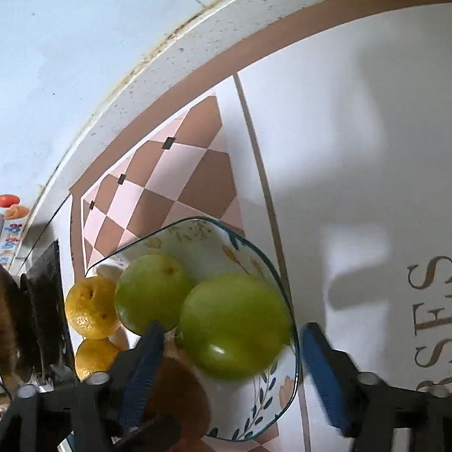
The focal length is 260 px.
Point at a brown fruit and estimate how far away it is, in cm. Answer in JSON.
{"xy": [178, 396], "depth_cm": 12.3}
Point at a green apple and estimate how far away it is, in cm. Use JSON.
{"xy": [234, 322], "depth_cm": 9.6}
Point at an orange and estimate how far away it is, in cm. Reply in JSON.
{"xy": [91, 316], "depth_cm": 20.0}
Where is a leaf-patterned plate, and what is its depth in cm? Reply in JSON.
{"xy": [244, 407], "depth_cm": 15.6}
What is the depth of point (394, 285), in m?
0.118
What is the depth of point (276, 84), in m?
0.152
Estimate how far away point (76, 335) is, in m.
0.363
